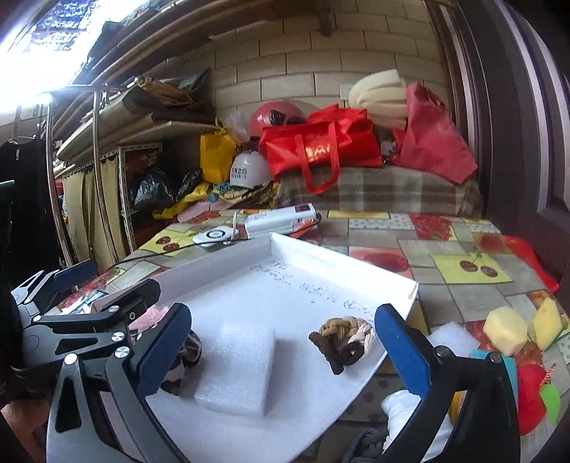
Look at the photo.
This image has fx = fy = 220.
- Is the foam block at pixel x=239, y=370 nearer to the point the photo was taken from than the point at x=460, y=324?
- yes
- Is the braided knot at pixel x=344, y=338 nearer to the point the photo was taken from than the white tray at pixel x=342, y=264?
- yes
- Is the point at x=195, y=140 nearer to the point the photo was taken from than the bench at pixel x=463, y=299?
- no
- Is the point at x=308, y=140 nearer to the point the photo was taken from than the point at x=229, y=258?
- no
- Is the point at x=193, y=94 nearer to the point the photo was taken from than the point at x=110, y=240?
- no
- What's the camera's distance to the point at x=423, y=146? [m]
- about 0.532 m
